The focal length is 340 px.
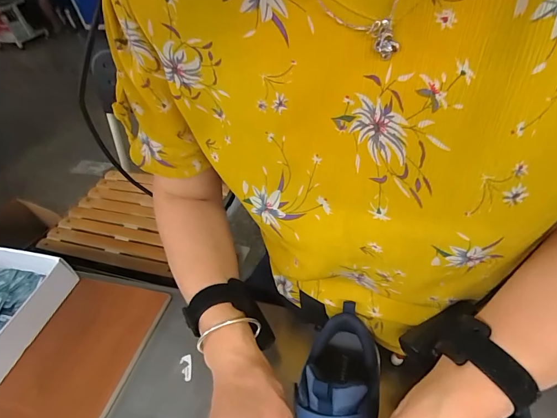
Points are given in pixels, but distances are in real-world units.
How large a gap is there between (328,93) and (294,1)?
5.3 centimetres

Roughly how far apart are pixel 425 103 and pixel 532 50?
49mm

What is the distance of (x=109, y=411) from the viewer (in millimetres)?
384

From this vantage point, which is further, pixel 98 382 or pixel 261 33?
pixel 98 382

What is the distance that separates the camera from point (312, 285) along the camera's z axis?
1.135 ft

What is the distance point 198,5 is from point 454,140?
178 millimetres

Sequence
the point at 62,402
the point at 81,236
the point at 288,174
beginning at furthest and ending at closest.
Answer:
the point at 81,236 → the point at 62,402 → the point at 288,174

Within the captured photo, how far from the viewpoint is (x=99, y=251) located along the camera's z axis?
2.760 feet

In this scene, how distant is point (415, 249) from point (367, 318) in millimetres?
138

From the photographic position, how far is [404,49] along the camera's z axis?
0.168 meters

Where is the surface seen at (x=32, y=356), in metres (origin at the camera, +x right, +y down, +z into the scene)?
(-0.300, 0.180, 0.438)

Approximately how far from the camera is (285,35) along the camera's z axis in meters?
0.197

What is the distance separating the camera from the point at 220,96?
0.848ft

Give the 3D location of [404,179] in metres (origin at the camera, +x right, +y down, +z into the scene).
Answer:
(0.076, -0.018, 0.197)

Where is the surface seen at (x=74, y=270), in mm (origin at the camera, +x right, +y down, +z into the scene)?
(-288, 86, 499)

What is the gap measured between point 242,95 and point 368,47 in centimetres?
9.6

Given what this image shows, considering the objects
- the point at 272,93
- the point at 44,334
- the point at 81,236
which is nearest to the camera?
the point at 272,93

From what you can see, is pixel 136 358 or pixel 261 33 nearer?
pixel 261 33

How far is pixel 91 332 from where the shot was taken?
0.442 metres

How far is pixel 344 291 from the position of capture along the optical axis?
0.331m

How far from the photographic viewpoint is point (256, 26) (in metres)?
0.204

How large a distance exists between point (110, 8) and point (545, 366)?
393 millimetres

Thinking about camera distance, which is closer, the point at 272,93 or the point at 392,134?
the point at 392,134
